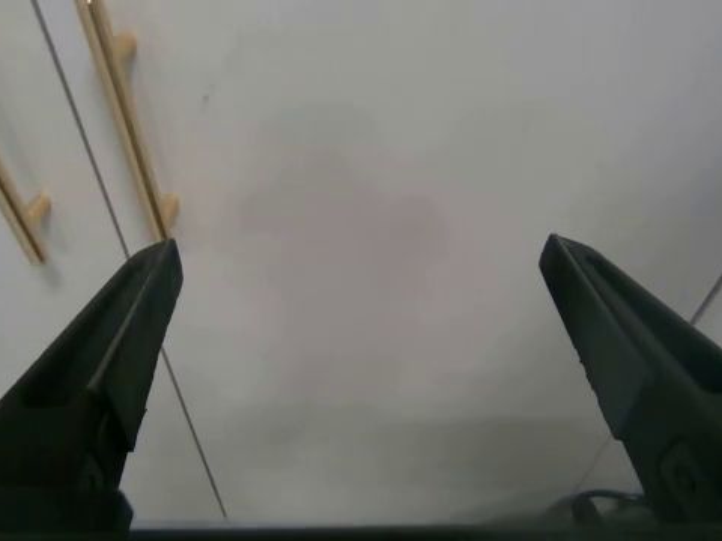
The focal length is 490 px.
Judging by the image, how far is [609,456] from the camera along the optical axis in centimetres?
50.5

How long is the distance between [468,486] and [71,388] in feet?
1.763

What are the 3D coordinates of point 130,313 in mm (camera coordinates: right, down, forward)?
(-46, 8, 93)

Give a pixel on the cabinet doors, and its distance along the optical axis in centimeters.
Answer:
(345, 179), 25.7 centimeters

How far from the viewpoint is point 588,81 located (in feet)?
0.756

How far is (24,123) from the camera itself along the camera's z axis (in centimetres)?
22.5

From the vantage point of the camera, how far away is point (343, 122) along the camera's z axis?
0.235m

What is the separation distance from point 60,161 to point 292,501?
17.84 inches

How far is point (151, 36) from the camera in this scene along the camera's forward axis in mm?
202

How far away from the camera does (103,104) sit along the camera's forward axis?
0.721ft

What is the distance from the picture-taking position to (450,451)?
48.0cm

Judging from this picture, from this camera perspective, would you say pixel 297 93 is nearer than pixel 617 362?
No

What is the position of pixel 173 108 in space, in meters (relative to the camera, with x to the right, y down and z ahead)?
(-0.089, -0.077, 0.225)

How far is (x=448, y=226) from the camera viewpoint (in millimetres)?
283

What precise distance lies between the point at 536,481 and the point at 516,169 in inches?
16.36

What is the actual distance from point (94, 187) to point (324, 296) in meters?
0.150

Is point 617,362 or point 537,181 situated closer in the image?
point 617,362

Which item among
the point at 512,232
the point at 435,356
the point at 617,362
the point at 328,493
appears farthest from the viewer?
the point at 328,493
